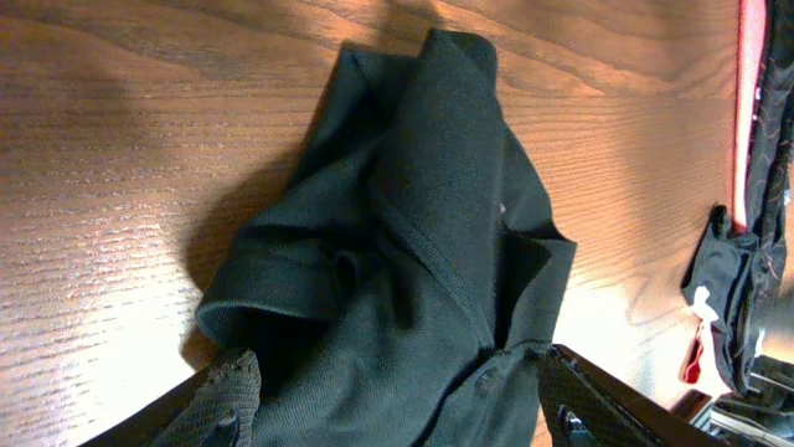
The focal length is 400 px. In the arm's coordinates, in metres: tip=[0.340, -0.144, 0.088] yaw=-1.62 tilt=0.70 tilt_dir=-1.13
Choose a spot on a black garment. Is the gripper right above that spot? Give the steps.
Black garment: at (387, 289)
Going straight down, the gripper lands at: (294, 297)
Gap right in the image ≈ 0.030 m
Gap up in the image ≈ 0.000 m
Image right, in the arm's axes = (cos(yaw), sin(yaw)) = (cos(-1.62), sin(-1.62)) = (-0.049, -0.999)
Image up, in the arm's axes = (-sin(yaw), cos(yaw)) = (0.999, -0.049)
Move = gap right · image right + gap up · image up = 0.030 · (-0.049, -0.999) + 0.000 · (0.999, -0.049) = (-0.001, -0.030) m
Target = tip + move = (0.340, -0.144) + (-0.001, -0.030) = (0.339, -0.174) m
Length of the move = √((-0.001)² + (-0.030)²) = 0.030 m
Lined up (within 0.02 m)? 0.030 ≥ 0.02, so no
